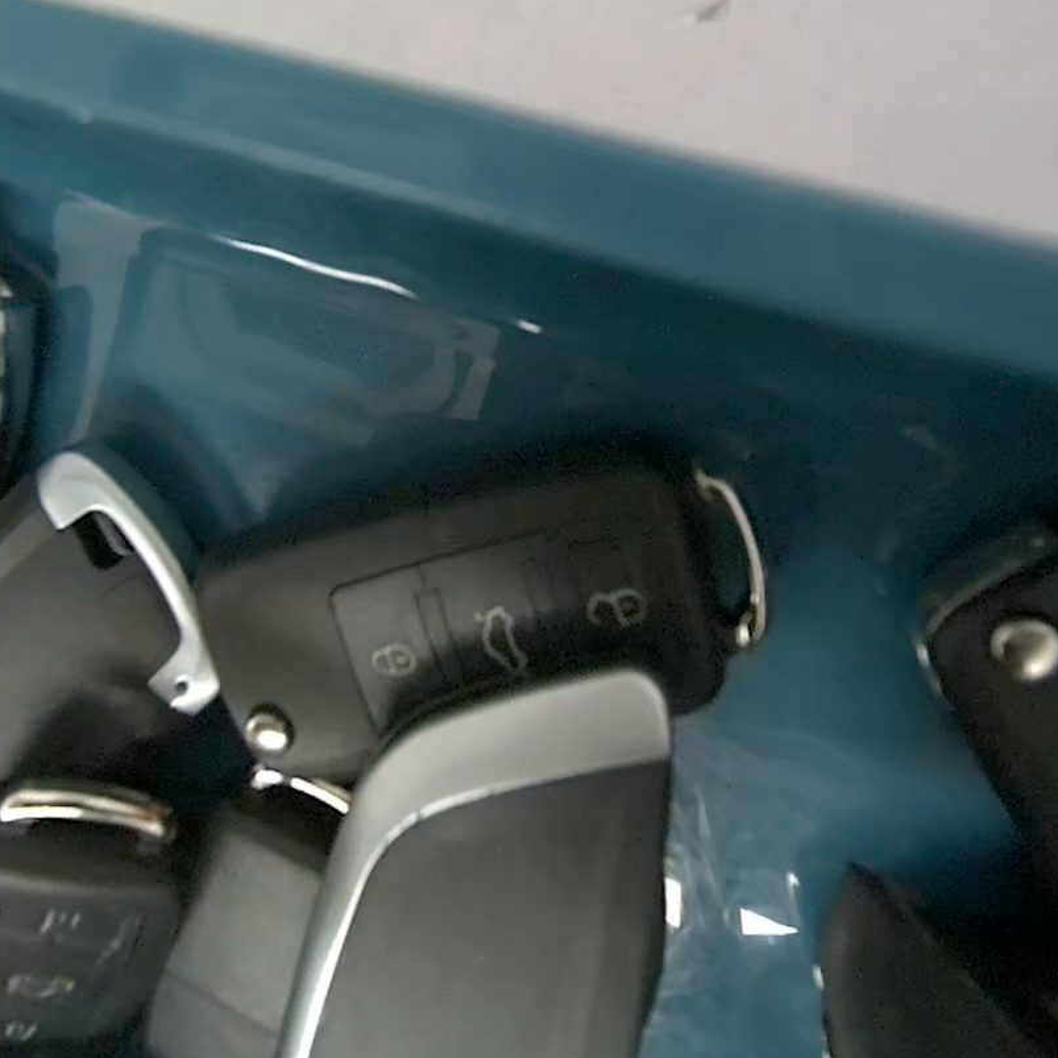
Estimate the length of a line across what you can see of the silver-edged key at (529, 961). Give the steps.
True size: about 3.8 cm
Edges: (311, 914), (651, 988)
Apparent size = sqrt((651 - 311)^2 + (988 - 914)^2) = 348 px
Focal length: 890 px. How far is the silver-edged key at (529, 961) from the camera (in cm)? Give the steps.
Distance from the camera = focal length * true size / apparent size = 890 * 3.8 / 348 = 9.7 cm
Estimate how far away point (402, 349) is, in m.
0.12
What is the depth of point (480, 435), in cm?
11.7
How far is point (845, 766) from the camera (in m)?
0.11
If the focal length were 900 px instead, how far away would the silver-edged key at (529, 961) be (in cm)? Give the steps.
Distance from the camera = focal length * true size / apparent size = 900 * 3.8 / 348 = 9.8 cm
